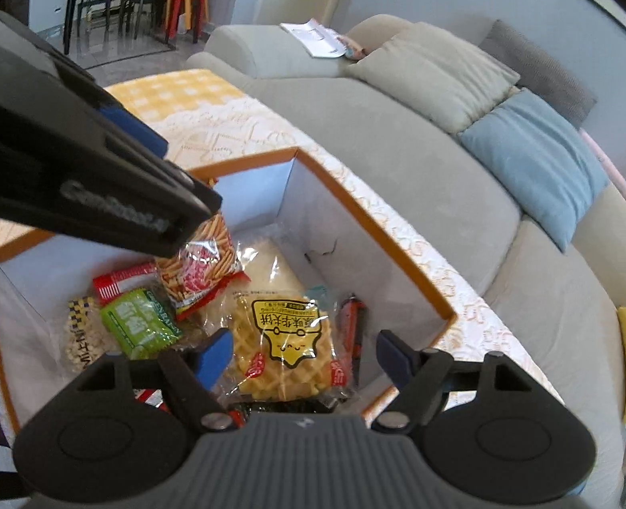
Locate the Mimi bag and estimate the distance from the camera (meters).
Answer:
[203, 269], 0.208 meters

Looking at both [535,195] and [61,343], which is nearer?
[61,343]

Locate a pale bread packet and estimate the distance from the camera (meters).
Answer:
(267, 269), 0.273 meters

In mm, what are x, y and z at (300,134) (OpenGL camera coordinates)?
(-22, 214, -506)

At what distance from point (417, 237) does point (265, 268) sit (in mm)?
260

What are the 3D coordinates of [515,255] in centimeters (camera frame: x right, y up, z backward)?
(42.5, 0.2, -52.5)

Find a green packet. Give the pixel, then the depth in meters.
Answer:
[139,323], 0.177 meters

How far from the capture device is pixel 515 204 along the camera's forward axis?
0.653m

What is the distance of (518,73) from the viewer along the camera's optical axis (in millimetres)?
743

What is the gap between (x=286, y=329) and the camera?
0.697 ft

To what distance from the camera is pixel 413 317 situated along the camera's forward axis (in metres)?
0.238

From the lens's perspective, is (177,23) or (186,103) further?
(177,23)

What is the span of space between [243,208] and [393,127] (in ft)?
1.682

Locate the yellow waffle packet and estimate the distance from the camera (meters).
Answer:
[287, 345], 0.206 meters

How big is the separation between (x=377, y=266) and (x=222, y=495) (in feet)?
0.761

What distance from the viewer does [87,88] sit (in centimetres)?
9.2

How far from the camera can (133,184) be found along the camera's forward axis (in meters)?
0.071

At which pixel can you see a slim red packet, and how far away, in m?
[353, 325], 0.267 m

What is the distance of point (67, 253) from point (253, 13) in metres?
2.446

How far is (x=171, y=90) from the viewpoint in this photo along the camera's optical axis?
1.654 feet

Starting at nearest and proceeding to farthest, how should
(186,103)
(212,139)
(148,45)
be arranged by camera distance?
(212,139) → (186,103) → (148,45)

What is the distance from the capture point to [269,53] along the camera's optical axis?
70.4 centimetres
